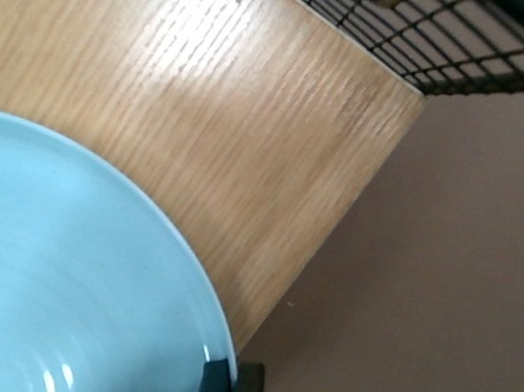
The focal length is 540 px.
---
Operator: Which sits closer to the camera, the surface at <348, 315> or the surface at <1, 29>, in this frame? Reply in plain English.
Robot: In this photo, of the surface at <348, 315> and the surface at <1, 29>, the one closer to the camera is the surface at <1, 29>.
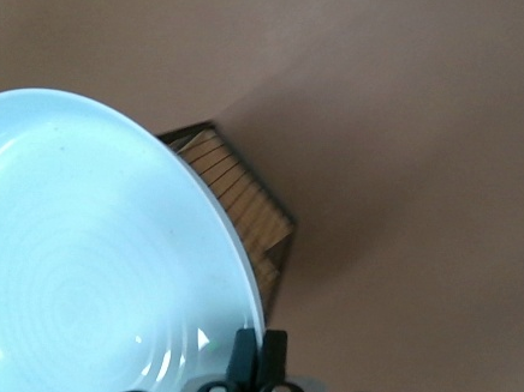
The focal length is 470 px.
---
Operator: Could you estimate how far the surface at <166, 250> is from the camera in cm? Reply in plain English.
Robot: By my estimate, the surface at <166, 250> is 17.2 cm from the camera.
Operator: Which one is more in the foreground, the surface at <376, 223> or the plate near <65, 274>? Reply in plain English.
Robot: When the surface at <376, 223> and the plate near <65, 274> are compared by distance to the camera, the closer is the plate near <65, 274>.
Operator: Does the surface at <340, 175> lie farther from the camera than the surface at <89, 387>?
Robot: yep
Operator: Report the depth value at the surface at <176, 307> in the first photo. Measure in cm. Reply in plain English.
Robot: The image puts the surface at <176, 307> in the first photo at a depth of 16.5 cm.
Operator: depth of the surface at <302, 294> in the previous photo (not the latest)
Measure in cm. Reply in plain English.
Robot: The depth of the surface at <302, 294> in the previous photo (not the latest) is 34.5 cm.
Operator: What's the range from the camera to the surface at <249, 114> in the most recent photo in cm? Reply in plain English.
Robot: The camera sees the surface at <249, 114> in the most recent photo at a depth of 53.2 cm.
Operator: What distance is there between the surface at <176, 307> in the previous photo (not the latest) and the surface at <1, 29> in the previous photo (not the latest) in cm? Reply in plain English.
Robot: A string stretched from the surface at <176, 307> in the previous photo (not the latest) to the surface at <1, 29> in the previous photo (not the latest) would measure 10.1 cm.
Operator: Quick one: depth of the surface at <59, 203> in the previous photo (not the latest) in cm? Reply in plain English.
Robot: The camera's distance to the surface at <59, 203> in the previous photo (not the latest) comes out to 16.3 cm.
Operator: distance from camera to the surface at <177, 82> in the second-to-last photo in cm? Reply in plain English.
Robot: In camera coordinates, the surface at <177, 82> in the second-to-last photo has a depth of 16.7 cm.
